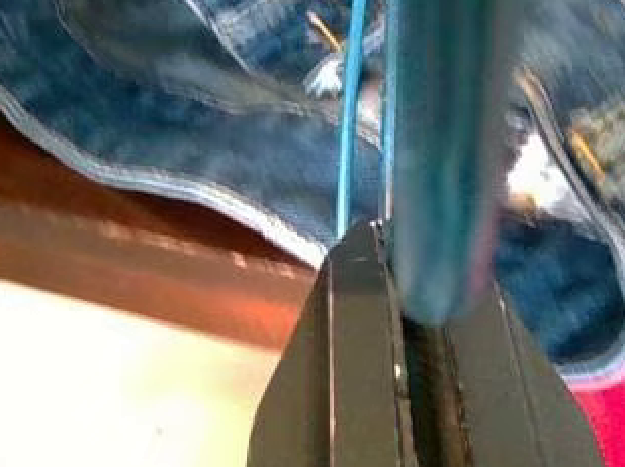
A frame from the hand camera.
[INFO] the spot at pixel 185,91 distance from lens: 0.244 metres.
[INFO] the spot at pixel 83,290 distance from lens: 0.274 metres.
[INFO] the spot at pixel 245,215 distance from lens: 0.220 metres.
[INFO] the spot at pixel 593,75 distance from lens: 0.185 metres.
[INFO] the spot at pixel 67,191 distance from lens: 0.245 metres.
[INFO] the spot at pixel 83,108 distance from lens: 0.242 metres.
